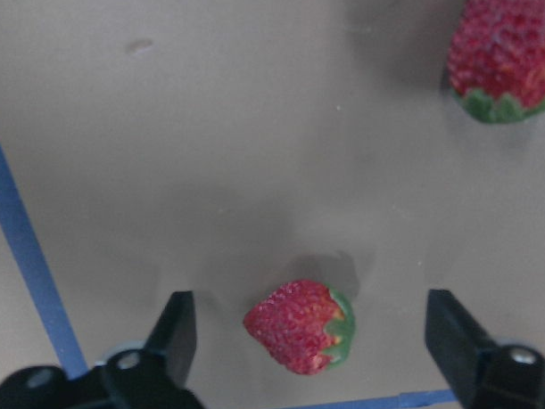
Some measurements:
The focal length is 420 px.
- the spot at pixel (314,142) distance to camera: 12.8 centimeters.
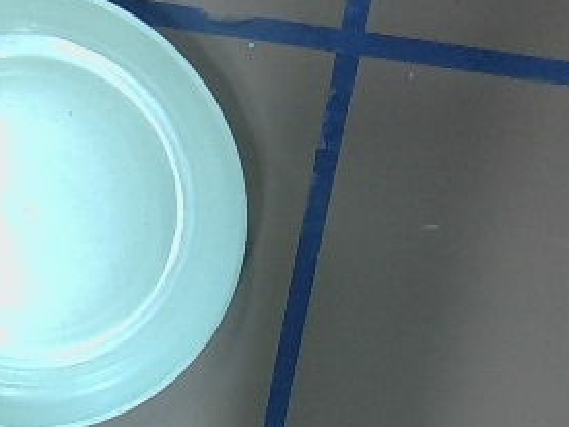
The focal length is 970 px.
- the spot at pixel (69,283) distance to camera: 42.3 centimeters.
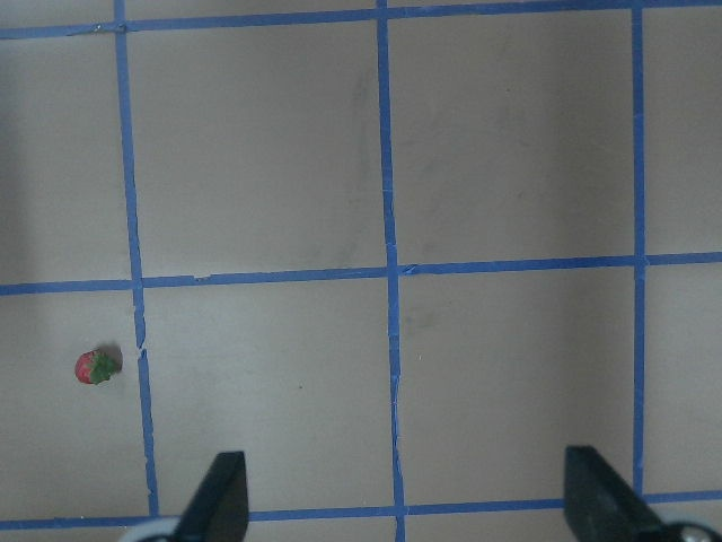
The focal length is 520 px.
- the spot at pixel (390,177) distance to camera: 49.3 centimeters.
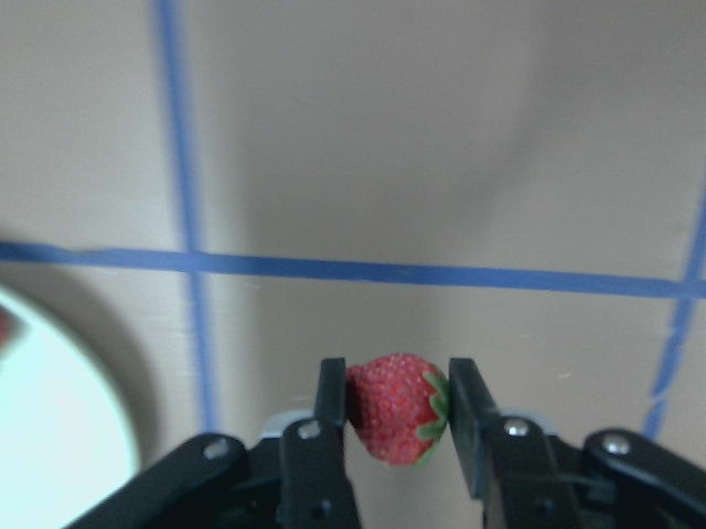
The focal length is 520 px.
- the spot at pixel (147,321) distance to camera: 24.7 centimeters.
